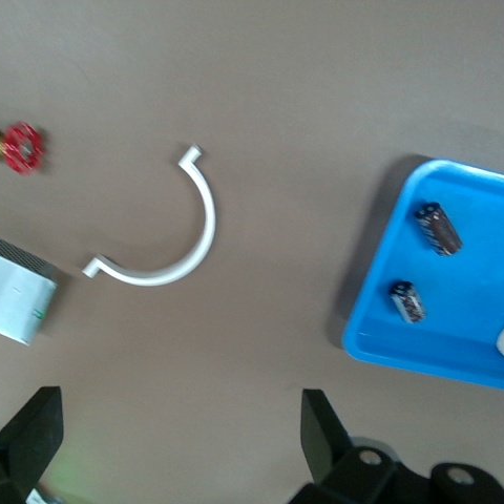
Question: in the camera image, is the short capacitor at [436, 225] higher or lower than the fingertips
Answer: Higher.

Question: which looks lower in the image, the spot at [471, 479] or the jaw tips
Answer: The spot at [471, 479].

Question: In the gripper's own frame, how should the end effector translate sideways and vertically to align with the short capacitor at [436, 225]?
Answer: 27.0 cm to the right, 7.1 cm up.

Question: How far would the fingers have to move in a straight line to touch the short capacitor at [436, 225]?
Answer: 41.1 cm.

